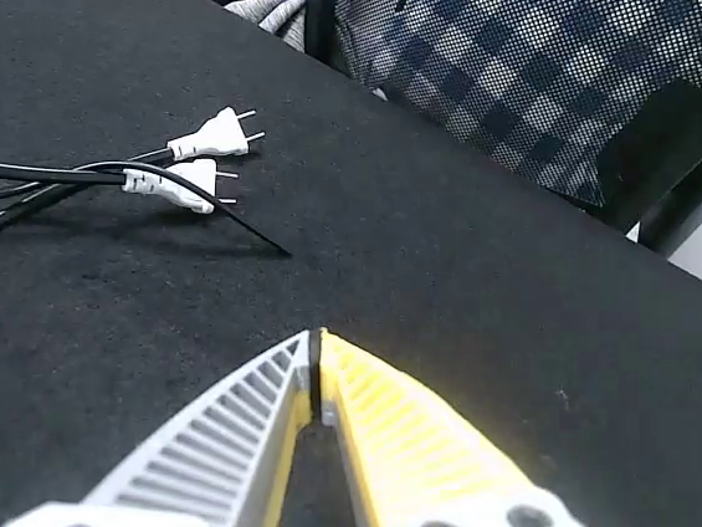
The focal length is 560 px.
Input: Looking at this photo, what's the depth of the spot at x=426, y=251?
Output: Around 0.292 metres
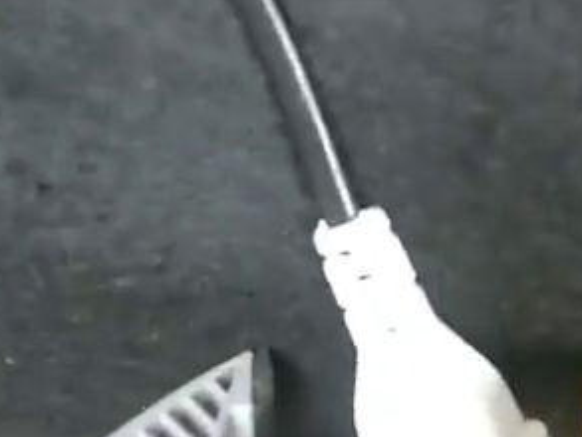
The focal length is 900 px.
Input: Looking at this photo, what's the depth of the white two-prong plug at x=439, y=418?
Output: Around 0.121 metres
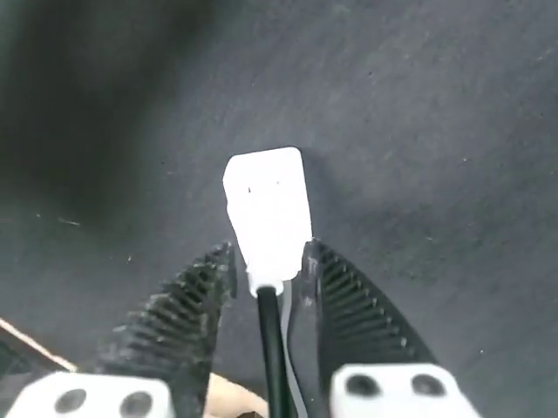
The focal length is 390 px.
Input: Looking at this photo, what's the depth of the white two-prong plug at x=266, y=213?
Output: Around 0.135 metres
